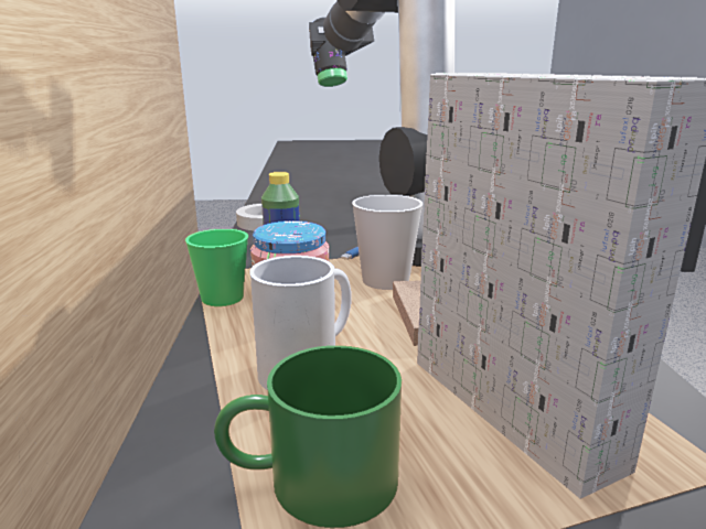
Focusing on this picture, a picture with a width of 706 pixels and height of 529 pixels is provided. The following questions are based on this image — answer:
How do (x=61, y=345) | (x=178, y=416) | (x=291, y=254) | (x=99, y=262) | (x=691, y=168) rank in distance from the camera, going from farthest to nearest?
(x=99, y=262) > (x=61, y=345) > (x=291, y=254) > (x=178, y=416) > (x=691, y=168)

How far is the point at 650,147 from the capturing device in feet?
0.949

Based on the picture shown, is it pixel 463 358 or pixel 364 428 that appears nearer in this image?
pixel 364 428

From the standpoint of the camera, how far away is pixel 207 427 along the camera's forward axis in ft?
1.464

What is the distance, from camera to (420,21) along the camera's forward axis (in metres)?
0.716

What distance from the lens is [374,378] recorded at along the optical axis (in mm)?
396

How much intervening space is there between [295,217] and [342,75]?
336 millimetres

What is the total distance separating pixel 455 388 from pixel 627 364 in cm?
16.9

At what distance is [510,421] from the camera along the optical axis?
1.386 ft

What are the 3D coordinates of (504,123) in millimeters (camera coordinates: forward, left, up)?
(376, -105, 97)

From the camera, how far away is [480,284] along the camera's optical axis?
0.428 metres

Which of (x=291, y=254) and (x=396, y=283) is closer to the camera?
(x=291, y=254)

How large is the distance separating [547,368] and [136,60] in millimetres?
1488

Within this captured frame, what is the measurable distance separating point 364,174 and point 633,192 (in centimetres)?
118.0

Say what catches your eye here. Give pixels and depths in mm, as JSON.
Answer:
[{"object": "mug", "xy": [327, 450], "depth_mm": 326}, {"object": "box", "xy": [557, 255], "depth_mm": 353}, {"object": "cup", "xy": [218, 265], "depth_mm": 637}]

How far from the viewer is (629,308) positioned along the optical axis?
0.326 m

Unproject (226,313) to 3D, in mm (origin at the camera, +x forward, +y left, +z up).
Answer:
(645, 150, -58)

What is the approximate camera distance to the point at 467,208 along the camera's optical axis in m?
0.428
